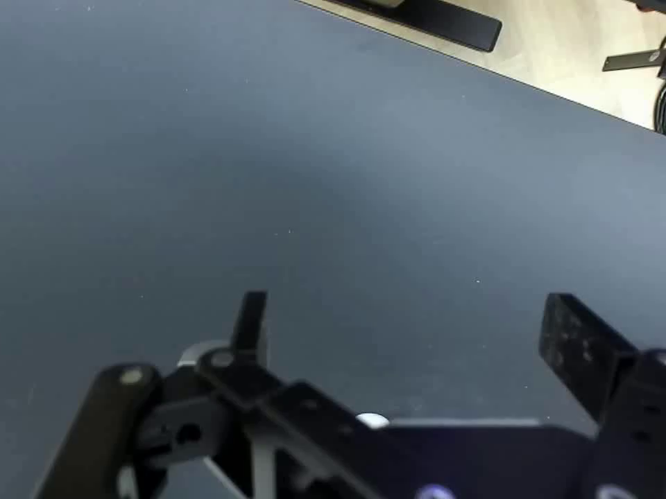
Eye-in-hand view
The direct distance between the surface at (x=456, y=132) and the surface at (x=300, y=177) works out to 0.172 metres.
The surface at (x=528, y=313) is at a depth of 0.609 metres.
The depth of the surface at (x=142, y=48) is 0.499 metres.
